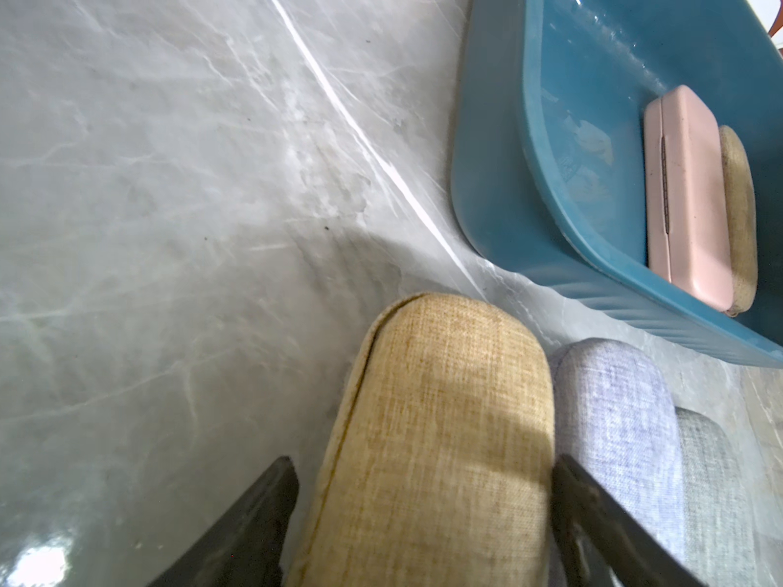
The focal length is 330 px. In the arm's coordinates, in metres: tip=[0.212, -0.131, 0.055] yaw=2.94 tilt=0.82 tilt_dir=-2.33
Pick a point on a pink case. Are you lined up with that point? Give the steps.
Pink case: at (686, 216)
Going straight down, the gripper lands at: (365, 443)
Gap right in the picture ≈ 0.222 m
Gap up in the picture ≈ 0.125 m
Picture right, in the arm's axes = (cos(yaw), sin(yaw)) = (cos(2.94), sin(2.94)) = (-0.980, 0.200)
Picture up, in the arm's axes = (-sin(yaw), cos(yaw)) = (-0.200, -0.980)
Move = gap right · picture right + gap up · picture up = 0.222 · (-0.980, 0.200) + 0.125 · (-0.200, -0.980) = (-0.243, -0.078) m
New position = tip + move = (0.212, -0.131) + (-0.243, -0.078) = (-0.031, -0.209) m
Distance to move = √((-0.243)² + (-0.078)²) = 0.255 m
Lined up (within 0.02 m)? 0.255 ≥ 0.02, so no
